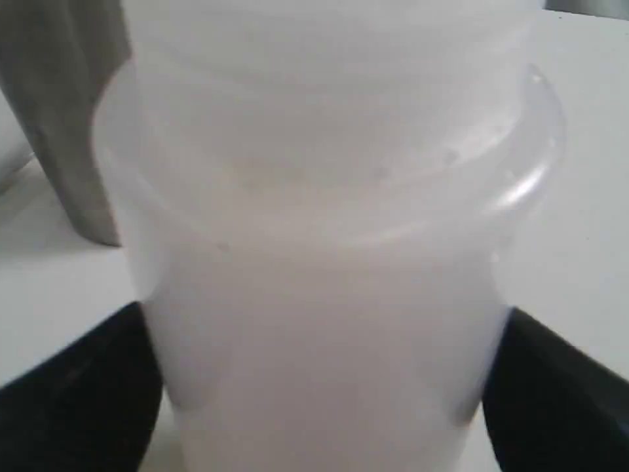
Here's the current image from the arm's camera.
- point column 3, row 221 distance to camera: 0.281 m
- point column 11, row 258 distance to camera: 0.265 m
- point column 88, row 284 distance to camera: 0.254 m
